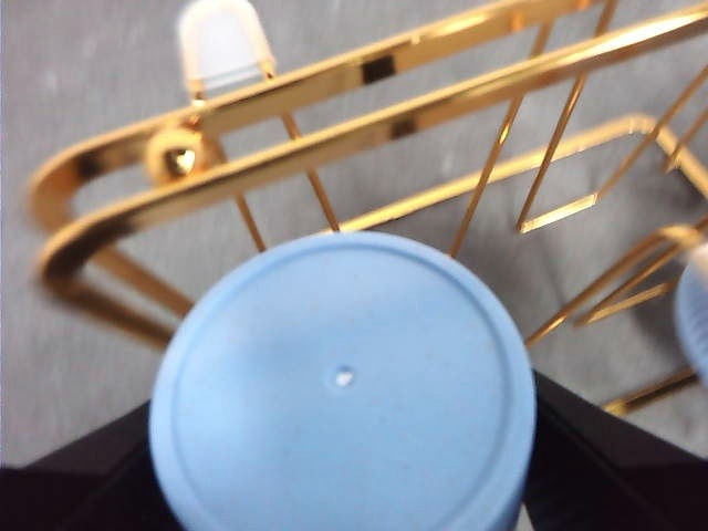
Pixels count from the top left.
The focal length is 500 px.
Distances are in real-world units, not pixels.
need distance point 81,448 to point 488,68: 29.3 centimetres
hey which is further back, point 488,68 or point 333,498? point 488,68
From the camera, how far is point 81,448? 8.4 centimetres
